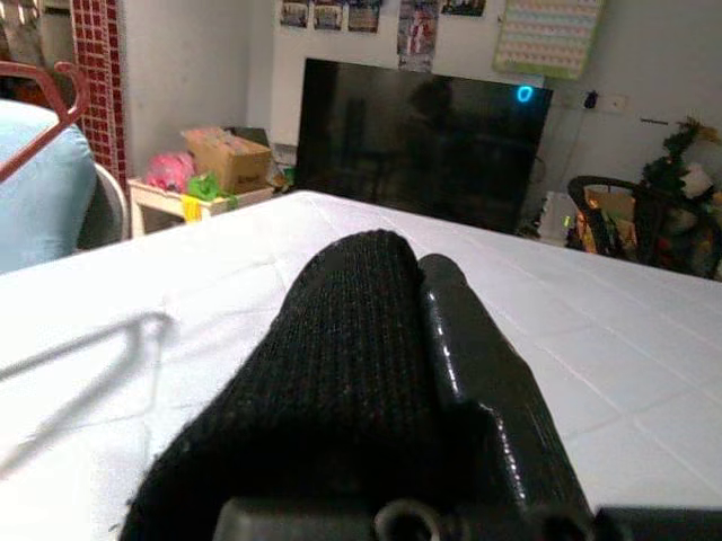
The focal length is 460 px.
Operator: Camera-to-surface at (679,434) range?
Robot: 13.3 inches from the camera.
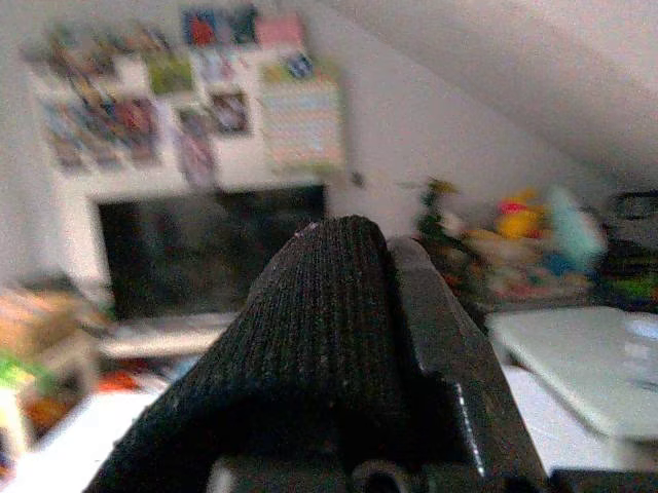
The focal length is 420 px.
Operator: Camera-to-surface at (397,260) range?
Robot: 3.1 inches from the camera.
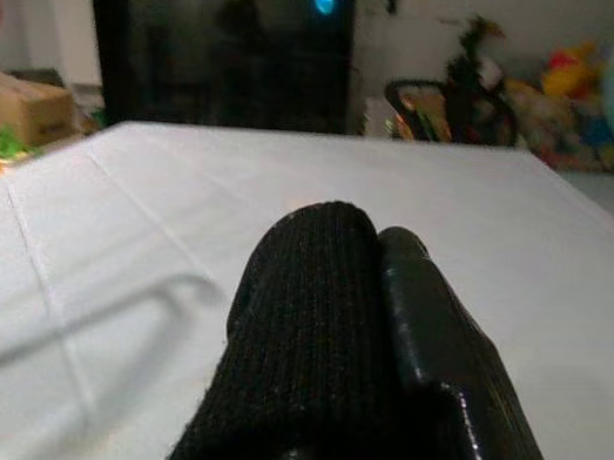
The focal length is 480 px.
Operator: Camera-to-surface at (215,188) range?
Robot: 22.5 inches from the camera.
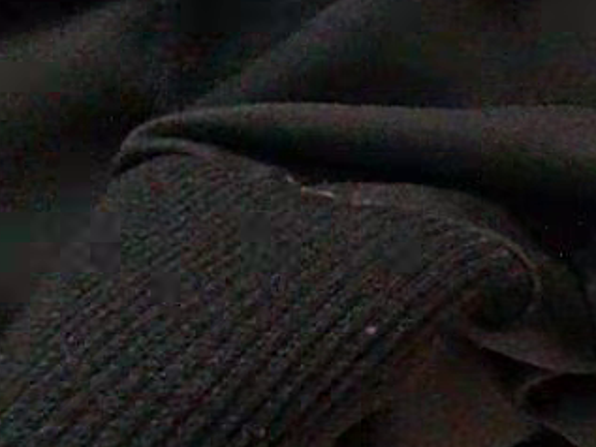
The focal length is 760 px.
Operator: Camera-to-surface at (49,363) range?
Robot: 2.5 inches from the camera.
